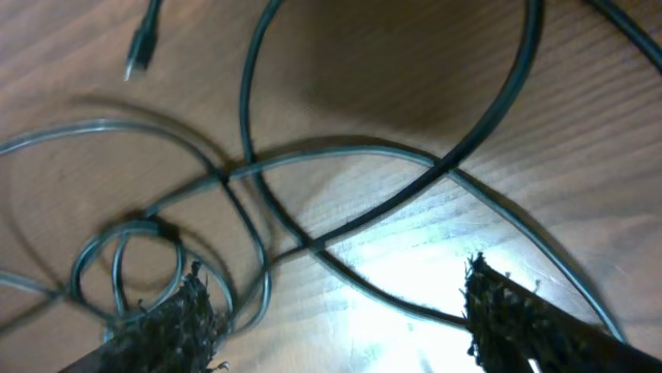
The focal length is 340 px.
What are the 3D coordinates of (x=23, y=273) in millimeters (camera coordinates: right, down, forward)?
(-215, 62, 234)

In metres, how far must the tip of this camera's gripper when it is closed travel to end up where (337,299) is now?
0.091

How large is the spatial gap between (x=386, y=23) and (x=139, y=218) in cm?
17.5

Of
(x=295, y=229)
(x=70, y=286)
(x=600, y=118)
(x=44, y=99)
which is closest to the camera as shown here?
(x=600, y=118)

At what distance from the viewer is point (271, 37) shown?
0.161 metres

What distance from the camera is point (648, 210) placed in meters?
0.139

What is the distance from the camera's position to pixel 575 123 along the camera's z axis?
0.139 metres

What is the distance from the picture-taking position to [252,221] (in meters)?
0.184

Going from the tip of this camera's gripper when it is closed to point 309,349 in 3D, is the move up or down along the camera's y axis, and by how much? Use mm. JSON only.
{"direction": "down", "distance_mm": 59}

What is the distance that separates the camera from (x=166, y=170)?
0.622 feet

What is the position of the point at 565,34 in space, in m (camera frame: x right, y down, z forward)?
(0.095, -0.060, 0.133)

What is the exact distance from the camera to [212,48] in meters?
0.169

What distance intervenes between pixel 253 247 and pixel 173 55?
0.110 m

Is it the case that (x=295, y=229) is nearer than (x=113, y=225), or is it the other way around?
(x=295, y=229)

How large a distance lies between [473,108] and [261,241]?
126 millimetres

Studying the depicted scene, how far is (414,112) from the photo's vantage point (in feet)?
0.501

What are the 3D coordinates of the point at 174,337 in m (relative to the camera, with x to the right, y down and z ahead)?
(-0.037, 0.037, 0.081)

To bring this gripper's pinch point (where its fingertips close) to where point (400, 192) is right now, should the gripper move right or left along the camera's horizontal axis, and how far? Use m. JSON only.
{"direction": "right", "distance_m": 0.035}

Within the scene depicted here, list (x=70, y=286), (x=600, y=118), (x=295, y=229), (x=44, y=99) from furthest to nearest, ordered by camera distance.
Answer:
(x=70, y=286), (x=44, y=99), (x=295, y=229), (x=600, y=118)

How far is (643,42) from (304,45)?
0.136 meters

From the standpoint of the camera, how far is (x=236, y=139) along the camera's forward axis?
0.176 m

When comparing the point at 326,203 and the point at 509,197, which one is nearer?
the point at 509,197

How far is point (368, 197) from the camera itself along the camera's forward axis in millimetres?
166

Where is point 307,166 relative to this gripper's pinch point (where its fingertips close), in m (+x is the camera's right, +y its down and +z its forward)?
(-0.010, -0.044, 0.075)

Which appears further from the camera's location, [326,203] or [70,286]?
[70,286]

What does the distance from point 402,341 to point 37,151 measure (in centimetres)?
24.8

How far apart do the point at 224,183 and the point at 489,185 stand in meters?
0.133
